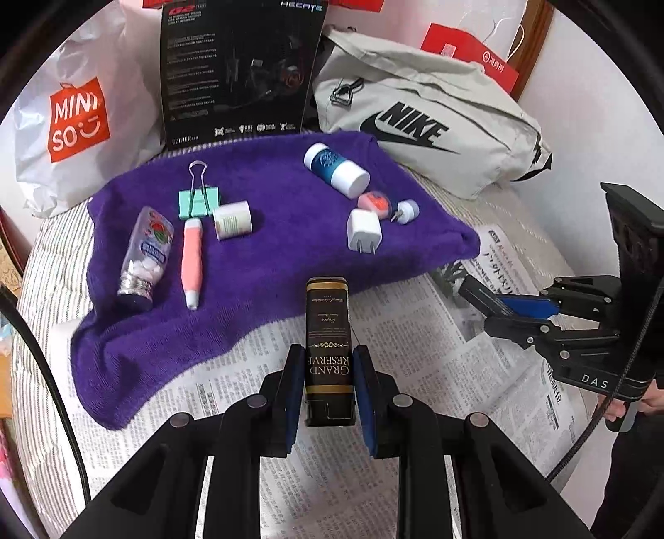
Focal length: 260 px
[request] Please estimate how far the grey Nike bag at (423, 120) lies from the white charger plug at (364, 230). (in inches) Number only.
[reply] 8.6
[request] What's the distance to the purple towel at (270, 257) from the camera position? (in inches) Number only.
[reply] 8.2
[request] Is the separation between the mint bottle at (145, 257) and the camera under 4 in? Write 1 for yes and 0 for no.
[reply] 0
[request] Estimate the camera's range to the white charger plug at (364, 230). (in inches) Number only.
[reply] 8.4
[request] how far away is the point at (490, 186) from the mint bottle at (145, 257)
(in inches) Number only.
[reply] 22.6
[request] Is the pink pen at (192, 261) in excess of 4 in from the lens? Write 1 for yes and 0 for no.
[reply] 1
[request] Which sits closer to the camera, the grey Nike bag at (423, 120) or the green binder clip at (198, 199), in this frame?
[reply] green binder clip
[request] Is it the point at (354, 223) or the point at (147, 343) that's closer to the camera?
[reply] point at (147, 343)
